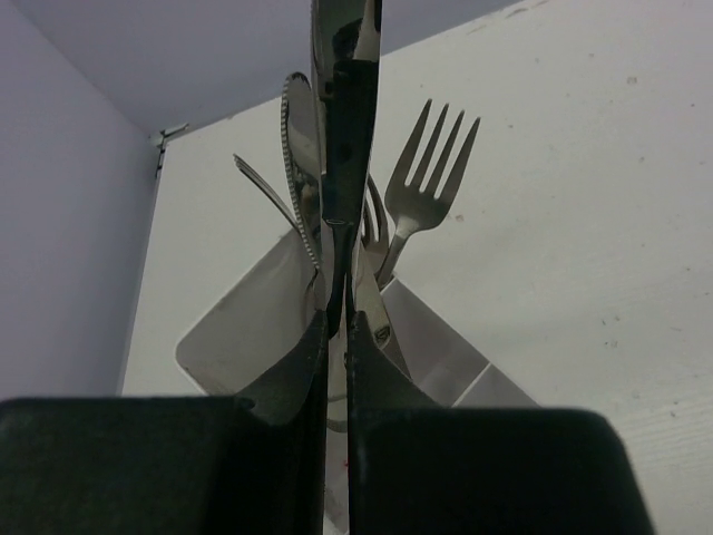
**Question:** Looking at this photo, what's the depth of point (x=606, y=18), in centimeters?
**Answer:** Estimated at 38.6 centimeters.

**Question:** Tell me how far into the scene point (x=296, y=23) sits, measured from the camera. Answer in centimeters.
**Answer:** 47.5 centimeters, roughly.

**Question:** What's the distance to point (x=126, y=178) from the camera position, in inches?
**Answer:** Close to 20.3 inches.

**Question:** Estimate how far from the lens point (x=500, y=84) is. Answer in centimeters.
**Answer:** 39.0 centimeters or so.

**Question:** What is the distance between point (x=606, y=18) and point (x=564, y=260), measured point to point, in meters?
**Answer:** It comes to 0.254 meters.

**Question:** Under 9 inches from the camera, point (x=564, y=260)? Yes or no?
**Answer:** no

